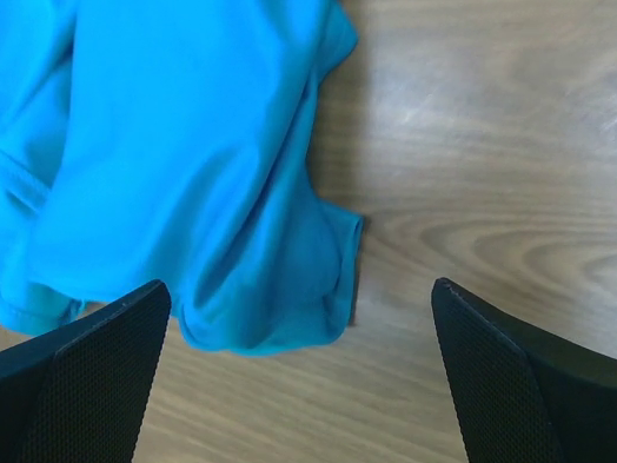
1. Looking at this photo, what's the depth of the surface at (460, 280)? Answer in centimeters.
About 19.0 cm.
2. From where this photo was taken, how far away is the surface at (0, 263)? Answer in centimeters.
About 26.1 cm.
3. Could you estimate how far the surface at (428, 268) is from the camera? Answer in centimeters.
About 19.5 cm.
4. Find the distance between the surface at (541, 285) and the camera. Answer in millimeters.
About 176 mm.
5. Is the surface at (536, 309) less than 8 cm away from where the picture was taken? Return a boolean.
False
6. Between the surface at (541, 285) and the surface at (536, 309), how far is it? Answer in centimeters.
About 1.0 cm.
